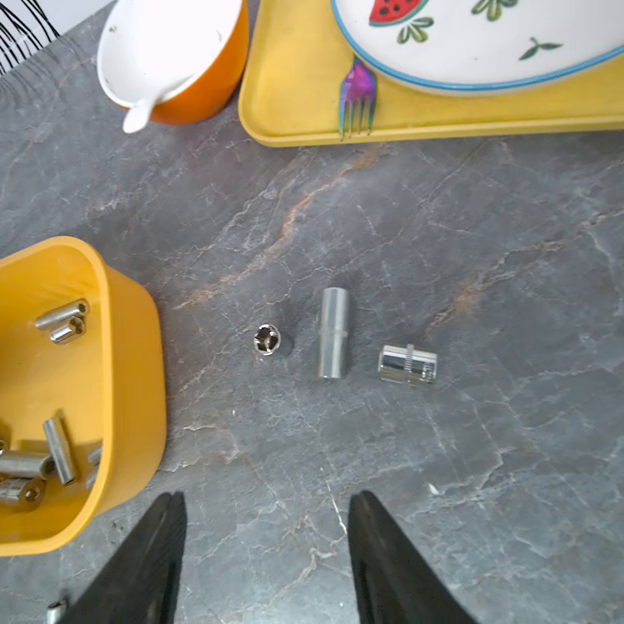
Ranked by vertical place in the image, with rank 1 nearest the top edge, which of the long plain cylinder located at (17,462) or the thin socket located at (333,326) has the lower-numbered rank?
The thin socket.

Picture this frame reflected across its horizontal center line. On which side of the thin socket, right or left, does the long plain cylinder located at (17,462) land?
Left.

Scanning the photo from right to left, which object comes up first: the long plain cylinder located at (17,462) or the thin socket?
The thin socket.

